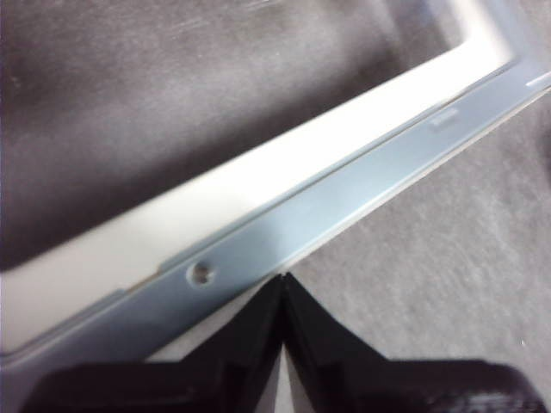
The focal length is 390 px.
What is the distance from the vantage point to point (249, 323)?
0.095 meters

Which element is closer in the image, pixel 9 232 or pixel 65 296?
pixel 65 296

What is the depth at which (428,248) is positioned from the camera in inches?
8.86

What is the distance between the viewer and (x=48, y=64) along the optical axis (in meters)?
0.164

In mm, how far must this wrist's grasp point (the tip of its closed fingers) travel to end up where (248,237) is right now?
24

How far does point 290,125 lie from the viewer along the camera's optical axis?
0.204 meters

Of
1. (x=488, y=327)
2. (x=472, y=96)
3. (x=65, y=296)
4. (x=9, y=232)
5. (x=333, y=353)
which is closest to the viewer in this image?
(x=333, y=353)

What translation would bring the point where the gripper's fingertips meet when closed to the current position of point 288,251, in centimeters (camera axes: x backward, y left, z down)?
(-1.0, -0.1, -1.4)

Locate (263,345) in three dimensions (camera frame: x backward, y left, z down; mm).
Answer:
(-88, 4, 31)

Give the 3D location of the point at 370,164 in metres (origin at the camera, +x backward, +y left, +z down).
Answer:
(-0.154, -0.035, -0.017)

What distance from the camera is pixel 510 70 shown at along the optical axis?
0.196 m

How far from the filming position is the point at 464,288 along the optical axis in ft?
0.755

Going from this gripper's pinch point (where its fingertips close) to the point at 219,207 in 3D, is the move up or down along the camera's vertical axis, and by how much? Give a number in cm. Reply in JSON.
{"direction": "up", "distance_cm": 2.9}

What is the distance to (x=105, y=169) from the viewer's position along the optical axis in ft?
0.541

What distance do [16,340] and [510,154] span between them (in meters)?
0.286

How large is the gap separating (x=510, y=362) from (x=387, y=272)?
0.327 ft

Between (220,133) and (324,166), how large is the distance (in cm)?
6.4

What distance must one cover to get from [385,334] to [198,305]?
0.397ft

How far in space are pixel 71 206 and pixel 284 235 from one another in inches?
3.50

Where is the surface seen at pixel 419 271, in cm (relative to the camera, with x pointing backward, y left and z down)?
(-22.0, -7.7, 3.6)

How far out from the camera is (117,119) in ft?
0.560

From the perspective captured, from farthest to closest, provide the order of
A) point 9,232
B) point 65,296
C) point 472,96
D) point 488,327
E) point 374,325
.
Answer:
point 488,327 > point 374,325 > point 472,96 > point 9,232 > point 65,296

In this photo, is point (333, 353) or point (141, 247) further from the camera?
point (141, 247)

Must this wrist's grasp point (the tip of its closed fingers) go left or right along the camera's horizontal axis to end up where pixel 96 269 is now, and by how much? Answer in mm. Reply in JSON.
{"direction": "left", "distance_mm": 55}

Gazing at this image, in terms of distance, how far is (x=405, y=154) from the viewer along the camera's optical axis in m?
0.160

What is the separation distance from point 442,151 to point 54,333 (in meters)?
0.155

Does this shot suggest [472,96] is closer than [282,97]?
Yes
